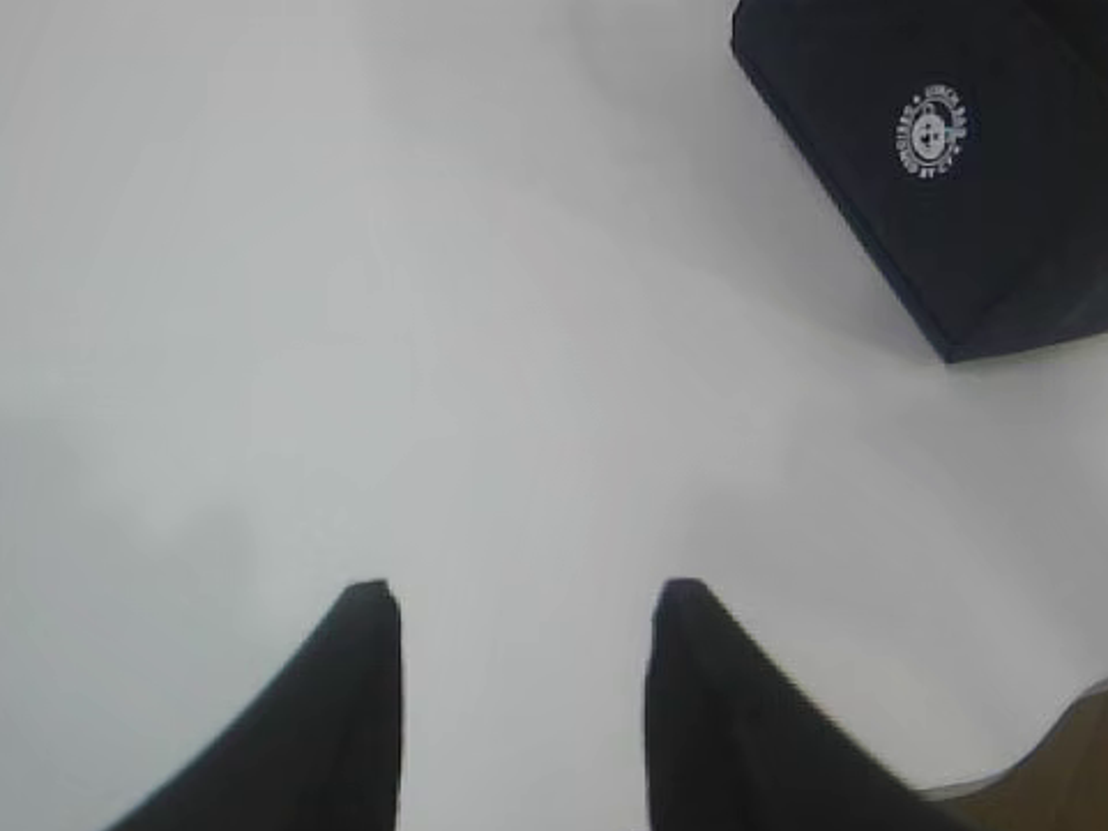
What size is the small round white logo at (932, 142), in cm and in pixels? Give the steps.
Physical size: about 3.3 cm
Opposite edges: (932, 86), (932, 178)
Size in pixels = 178 - 86 = 92 px
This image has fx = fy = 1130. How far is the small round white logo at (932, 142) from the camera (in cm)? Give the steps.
Depth = focal length * physical size / size in pixels = 1130 * 3.3 / 92 = 40.5 cm
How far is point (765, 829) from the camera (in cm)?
7.4
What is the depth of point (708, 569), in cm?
38.9
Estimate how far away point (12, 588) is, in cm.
39.4
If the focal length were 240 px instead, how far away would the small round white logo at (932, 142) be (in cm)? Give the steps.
Depth = focal length * physical size / size in pixels = 240 * 3.3 / 92 = 8.6 cm
